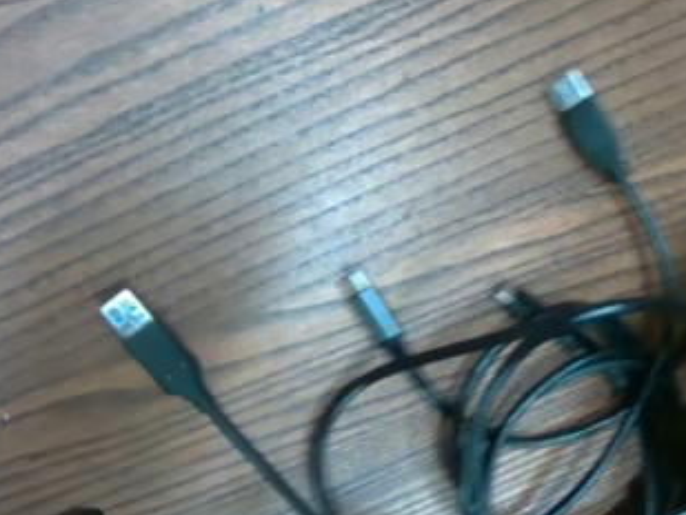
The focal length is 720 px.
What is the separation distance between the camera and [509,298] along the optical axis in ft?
0.935

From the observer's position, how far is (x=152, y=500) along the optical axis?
0.269m

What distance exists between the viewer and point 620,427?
11.41 inches

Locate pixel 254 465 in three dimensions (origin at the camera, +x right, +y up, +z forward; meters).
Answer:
(-0.032, -0.077, 0.272)

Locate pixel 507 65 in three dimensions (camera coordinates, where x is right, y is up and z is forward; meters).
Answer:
(0.065, 0.076, 0.282)

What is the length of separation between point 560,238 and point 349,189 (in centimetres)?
8.8

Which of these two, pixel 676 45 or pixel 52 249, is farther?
pixel 676 45

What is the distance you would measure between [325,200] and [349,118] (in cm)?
3.2

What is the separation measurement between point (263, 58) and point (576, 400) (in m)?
0.182

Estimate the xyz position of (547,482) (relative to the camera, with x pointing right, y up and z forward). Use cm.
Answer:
(8.5, -9.5, 28.9)

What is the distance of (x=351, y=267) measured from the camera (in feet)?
0.906

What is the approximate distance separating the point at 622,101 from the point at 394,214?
0.356 ft

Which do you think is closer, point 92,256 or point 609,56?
point 92,256

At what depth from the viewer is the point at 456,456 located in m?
0.283

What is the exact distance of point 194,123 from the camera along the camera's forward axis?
26.8 cm

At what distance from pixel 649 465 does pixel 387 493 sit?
11.3 centimetres

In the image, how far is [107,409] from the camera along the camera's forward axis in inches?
10.49

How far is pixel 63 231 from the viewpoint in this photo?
0.864 ft

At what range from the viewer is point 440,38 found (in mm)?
278
